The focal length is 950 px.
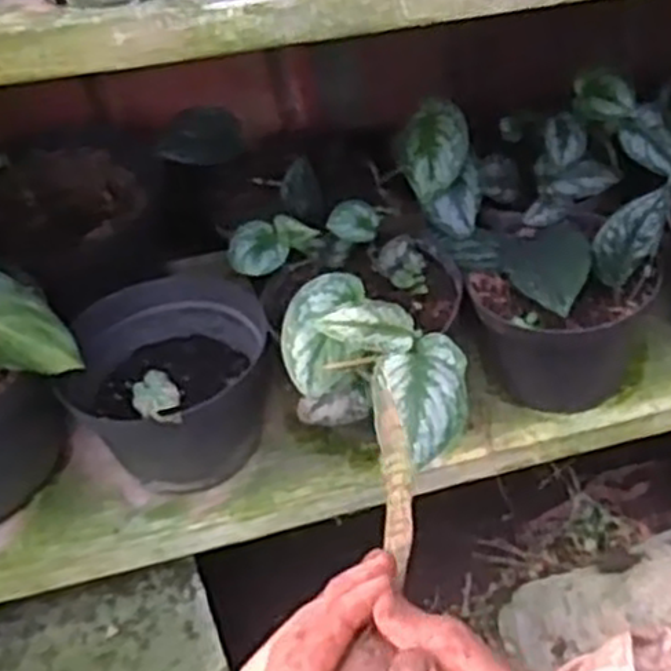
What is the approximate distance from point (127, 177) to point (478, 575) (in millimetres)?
561

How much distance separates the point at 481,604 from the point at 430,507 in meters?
0.171

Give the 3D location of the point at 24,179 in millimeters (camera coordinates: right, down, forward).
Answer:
(-292, -151, 953)

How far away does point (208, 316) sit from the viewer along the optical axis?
90.0cm

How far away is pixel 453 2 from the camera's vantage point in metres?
0.561

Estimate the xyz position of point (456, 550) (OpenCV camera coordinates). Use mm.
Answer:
(137, 237, 1070)

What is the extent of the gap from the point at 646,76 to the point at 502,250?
1.264 ft

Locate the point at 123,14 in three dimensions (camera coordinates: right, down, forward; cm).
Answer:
(-11.7, -18.1, 54.4)

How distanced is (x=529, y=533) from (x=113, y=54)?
2.390 feet

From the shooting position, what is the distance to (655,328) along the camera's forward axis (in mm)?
929

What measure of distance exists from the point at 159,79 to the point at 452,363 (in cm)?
51.2

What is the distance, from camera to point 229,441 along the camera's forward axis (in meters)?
0.856

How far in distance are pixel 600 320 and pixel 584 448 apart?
0.431 feet

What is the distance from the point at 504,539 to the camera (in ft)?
3.509

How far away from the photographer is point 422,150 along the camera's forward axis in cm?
84.4

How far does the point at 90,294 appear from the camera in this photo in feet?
3.210

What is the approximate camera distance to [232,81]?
42.06 inches

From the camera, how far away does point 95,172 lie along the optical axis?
0.972 meters

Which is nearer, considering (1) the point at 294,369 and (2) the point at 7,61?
(2) the point at 7,61
